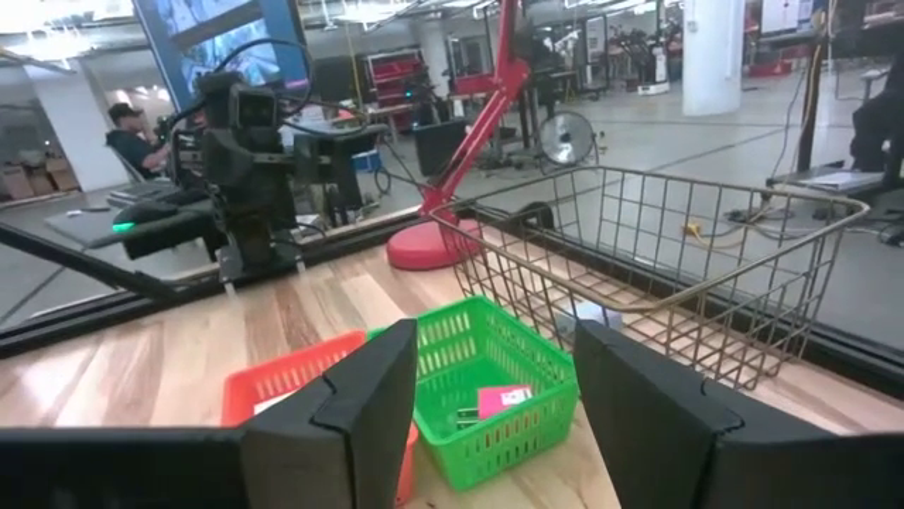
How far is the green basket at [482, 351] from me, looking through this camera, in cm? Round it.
42
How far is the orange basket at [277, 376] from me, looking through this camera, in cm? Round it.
36
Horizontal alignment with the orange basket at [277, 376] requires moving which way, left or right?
left
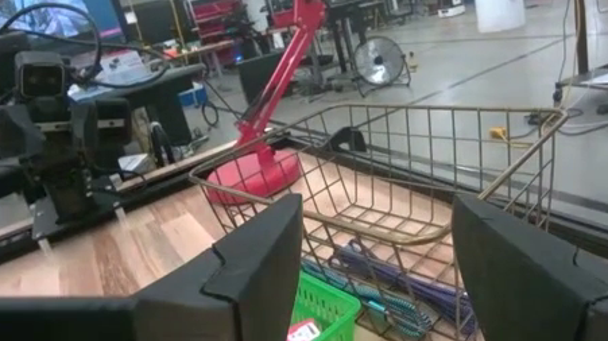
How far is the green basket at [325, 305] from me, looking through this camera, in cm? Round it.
32
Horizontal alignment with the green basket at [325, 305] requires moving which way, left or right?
left
